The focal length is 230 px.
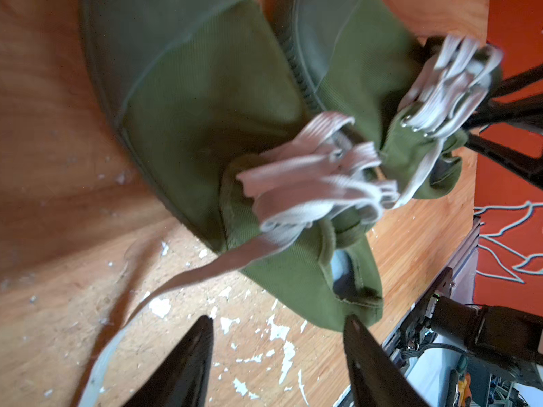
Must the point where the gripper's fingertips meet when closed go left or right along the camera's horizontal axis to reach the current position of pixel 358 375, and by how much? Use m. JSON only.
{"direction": "right", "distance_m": 0.028}

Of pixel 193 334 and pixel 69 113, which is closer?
pixel 193 334

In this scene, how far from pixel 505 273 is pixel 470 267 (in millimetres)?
108

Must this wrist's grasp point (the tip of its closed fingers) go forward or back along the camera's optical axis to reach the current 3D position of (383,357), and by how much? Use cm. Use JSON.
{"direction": "back", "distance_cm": 2.5}

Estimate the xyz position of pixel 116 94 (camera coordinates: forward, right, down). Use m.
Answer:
(0.091, -0.061, -0.041)

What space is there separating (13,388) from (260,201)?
14.2 cm

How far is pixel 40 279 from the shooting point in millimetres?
110

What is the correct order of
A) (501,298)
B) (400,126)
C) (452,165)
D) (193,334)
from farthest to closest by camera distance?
(501,298)
(452,165)
(400,126)
(193,334)

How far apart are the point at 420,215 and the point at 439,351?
371 millimetres

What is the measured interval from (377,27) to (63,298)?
0.243m

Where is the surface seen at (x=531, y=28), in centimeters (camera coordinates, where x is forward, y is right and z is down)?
(40.9, 49.5, -31.1)

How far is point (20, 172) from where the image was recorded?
101mm

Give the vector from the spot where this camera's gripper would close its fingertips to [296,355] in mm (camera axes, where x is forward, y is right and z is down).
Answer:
(129, 22, 90)

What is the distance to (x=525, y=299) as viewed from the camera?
22.39 inches

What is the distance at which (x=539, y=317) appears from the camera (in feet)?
1.079

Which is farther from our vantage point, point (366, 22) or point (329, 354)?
point (329, 354)

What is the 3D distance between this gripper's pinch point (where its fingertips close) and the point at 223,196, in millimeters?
60

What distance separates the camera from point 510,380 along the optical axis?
1.050 feet

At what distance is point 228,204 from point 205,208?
0.011 meters

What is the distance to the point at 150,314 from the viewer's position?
141 millimetres

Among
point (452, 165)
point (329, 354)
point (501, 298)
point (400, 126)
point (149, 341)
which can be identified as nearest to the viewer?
point (149, 341)

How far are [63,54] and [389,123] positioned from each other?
195mm

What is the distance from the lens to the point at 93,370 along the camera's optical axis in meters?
0.127

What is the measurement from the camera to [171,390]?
0.064 metres

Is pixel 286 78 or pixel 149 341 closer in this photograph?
pixel 286 78

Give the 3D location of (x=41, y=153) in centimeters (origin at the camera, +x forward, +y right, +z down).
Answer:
(10.3, -10.2, -2.1)

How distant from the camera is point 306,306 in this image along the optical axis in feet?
0.532
